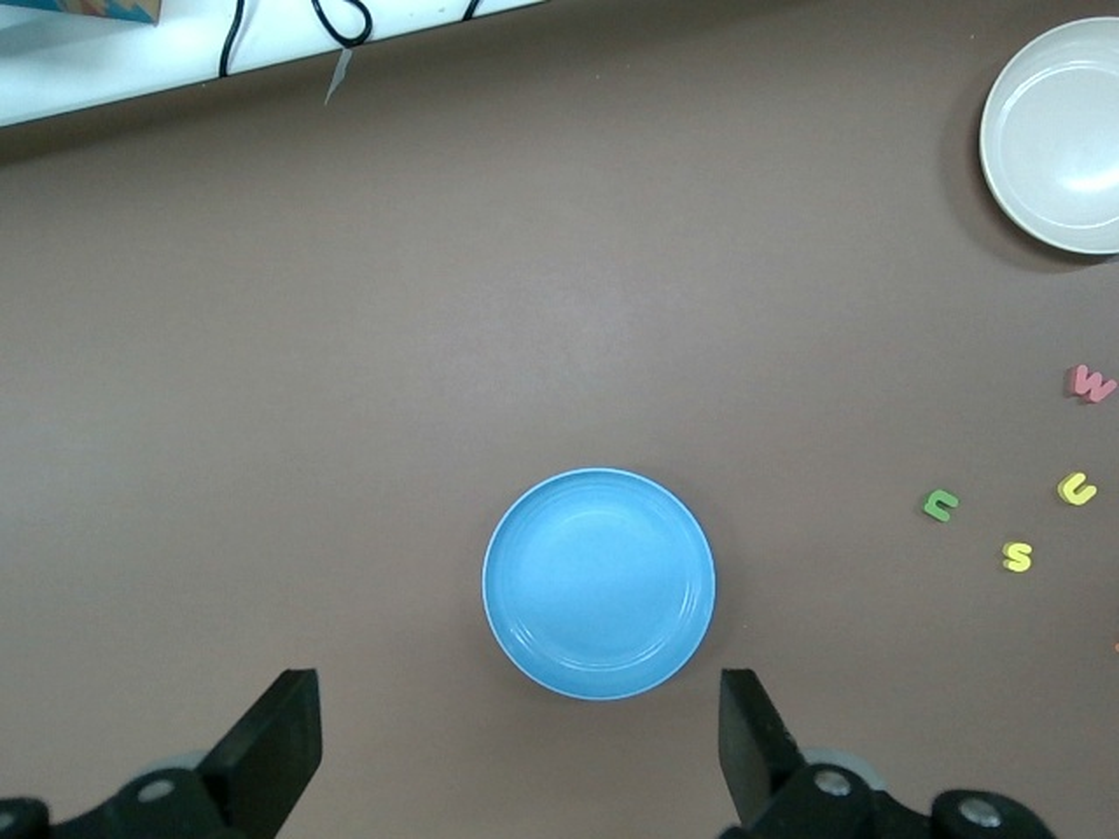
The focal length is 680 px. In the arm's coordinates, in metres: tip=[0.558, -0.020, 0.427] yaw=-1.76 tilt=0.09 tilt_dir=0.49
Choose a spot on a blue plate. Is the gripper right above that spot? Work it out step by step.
Blue plate: at (600, 567)
Going straight down, the gripper lands at: (581, 489)
Offset right in the picture ≈ 0.015 m
Offset up in the picture ≈ -0.068 m
Picture right, in the arm's axes = (cos(yaw), sin(yaw)) = (cos(-1.76), sin(-1.76)) = (-0.188, -0.982)
Picture up, in the arm's axes = (-sin(yaw), cos(yaw)) = (0.982, -0.188)
Move = offset right * picture right + offset up * picture up = 0.015 * (-0.188, -0.982) + (-0.068) * (0.982, -0.188) = (-0.070, -0.002) m
Target = tip + move = (0.558, -0.020) + (-0.070, -0.002) = (0.488, -0.022) m
Distance to move = sqrt((-0.070)^2 + (-0.002)^2) = 0.070 m
Lined up (within 0.02 m)? 0.070 >= 0.02, so no
